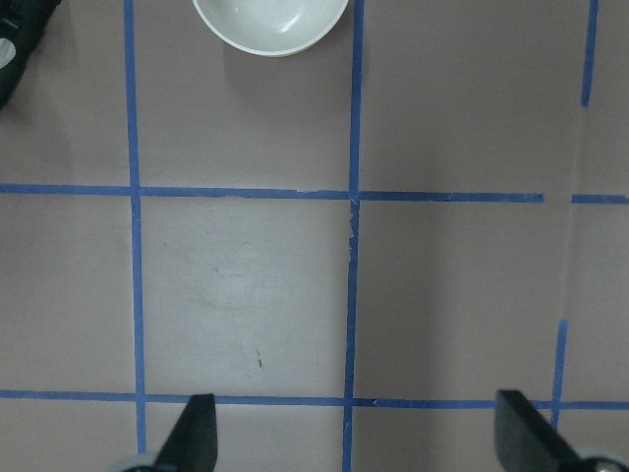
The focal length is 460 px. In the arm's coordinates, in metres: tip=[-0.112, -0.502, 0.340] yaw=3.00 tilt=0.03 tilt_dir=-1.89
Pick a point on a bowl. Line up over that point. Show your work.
Bowl: pixel (276, 29)
Spot straight below the gripper: (329, 263)
Gap right in the picture: about -0.050 m
Gap up in the picture: about 0.248 m
Picture right, in the arm's axes = (cos(yaw), sin(yaw)) = (cos(3.00), sin(3.00)) = (-0.990, 0.141)
Picture up, in the arm's axes = (-sin(yaw), cos(yaw)) = (-0.141, -0.990)
Move = gap right * picture right + gap up * picture up = -0.050 * (-0.990, 0.141) + 0.248 * (-0.141, -0.990) = (0.015, -0.253) m
New position = tip + move = (-0.112, -0.502) + (0.015, -0.253) = (-0.097, -0.755) m
Distance to move = sqrt(0.015^2 + (-0.253)^2) = 0.253 m
Lined up already (within 0.02 m)? 0.253 >= 0.02, so no
